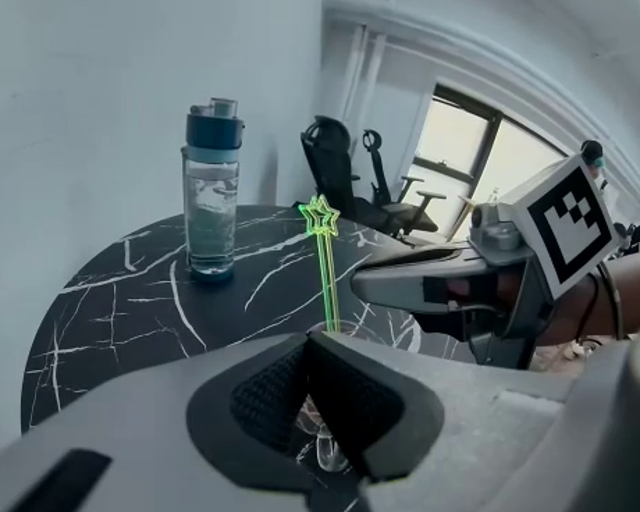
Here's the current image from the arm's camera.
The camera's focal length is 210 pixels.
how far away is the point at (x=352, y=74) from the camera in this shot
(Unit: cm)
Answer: 145.5 cm.
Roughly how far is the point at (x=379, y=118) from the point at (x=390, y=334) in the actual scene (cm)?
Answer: 212.4 cm.
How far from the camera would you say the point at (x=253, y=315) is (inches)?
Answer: 11.3 in.
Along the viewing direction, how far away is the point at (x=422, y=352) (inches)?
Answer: 11.8 in.
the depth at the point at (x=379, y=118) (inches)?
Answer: 70.2 in.
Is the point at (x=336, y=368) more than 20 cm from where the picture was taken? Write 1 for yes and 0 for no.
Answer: 0
